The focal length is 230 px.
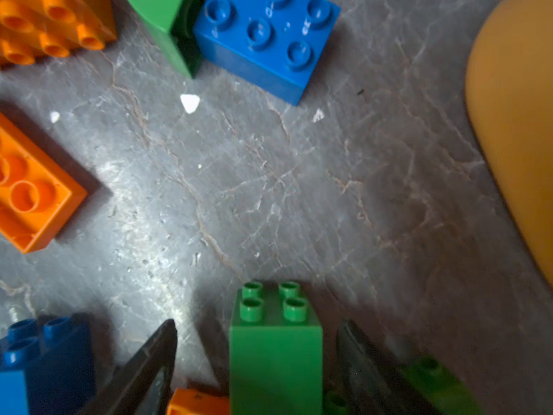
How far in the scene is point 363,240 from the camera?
0.375ft

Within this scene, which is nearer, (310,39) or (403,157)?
(310,39)

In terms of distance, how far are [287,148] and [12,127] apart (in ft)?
0.398

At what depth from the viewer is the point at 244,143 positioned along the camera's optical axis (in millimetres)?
107

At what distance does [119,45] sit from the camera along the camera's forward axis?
0.324ft

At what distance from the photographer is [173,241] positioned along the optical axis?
10.6 cm

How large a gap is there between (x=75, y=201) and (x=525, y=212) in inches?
7.36

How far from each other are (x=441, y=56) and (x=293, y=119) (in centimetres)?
7.3

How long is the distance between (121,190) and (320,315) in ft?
0.357

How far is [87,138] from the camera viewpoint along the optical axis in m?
0.099

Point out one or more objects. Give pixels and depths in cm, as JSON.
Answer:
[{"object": "upright green brick", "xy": [275, 356], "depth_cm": 8.2}]

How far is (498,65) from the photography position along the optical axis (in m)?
0.092

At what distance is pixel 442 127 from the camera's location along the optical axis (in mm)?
115

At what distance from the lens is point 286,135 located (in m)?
0.108

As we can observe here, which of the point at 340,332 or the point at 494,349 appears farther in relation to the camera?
the point at 494,349

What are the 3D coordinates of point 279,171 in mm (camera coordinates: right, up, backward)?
(1, 16, -109)

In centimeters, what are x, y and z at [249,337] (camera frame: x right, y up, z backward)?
(-1.0, -4.2, -8.0)
